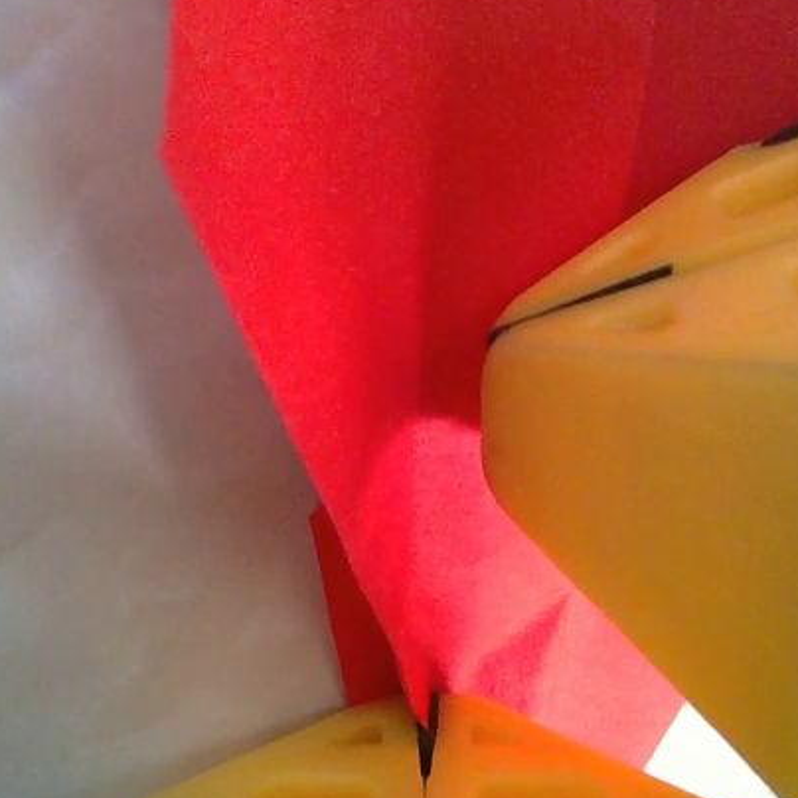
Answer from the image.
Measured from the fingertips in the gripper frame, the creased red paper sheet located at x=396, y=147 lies 0.3 centimetres left, 6.7 centimetres up and 0.2 centimetres back.
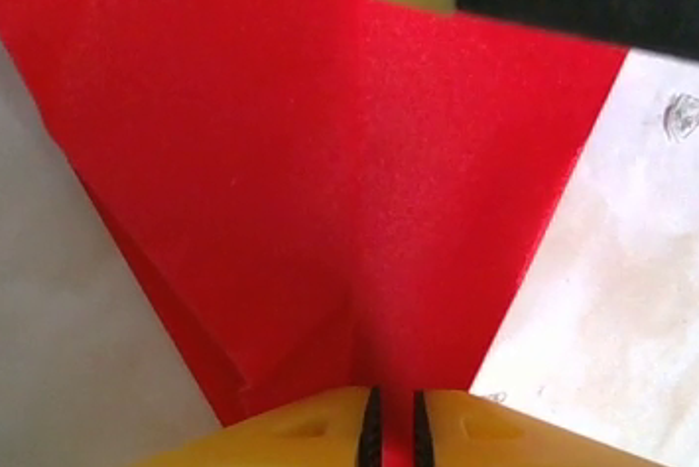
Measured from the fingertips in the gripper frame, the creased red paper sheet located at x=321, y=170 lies 0.9 centimetres left, 3.0 centimetres up and 0.8 centimetres forward.
